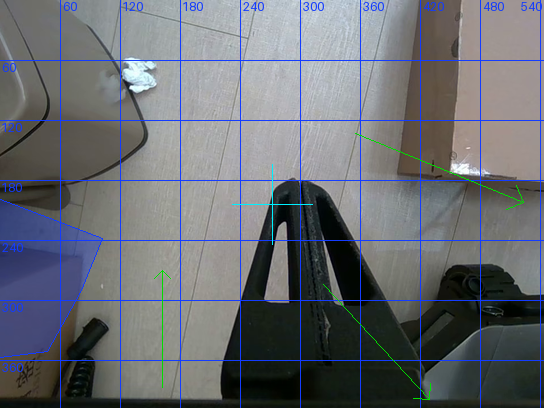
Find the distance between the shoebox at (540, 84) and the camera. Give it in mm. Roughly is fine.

About 479 millimeters.

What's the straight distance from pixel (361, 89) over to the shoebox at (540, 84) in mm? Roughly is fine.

About 254 millimeters.

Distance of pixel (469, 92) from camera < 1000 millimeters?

Yes.

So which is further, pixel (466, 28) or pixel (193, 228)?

Pixel (193, 228).

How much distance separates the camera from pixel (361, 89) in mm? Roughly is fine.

About 638 millimeters.

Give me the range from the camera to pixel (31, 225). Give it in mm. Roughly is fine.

About 643 millimeters.

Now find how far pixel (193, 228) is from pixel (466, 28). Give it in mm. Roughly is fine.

About 506 millimeters.

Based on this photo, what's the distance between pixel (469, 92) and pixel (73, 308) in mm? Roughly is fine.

About 716 millimeters.

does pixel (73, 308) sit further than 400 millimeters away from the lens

Yes.

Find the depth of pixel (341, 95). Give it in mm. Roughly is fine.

About 638 millimeters.

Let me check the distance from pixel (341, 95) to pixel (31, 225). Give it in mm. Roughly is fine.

About 590 millimeters.

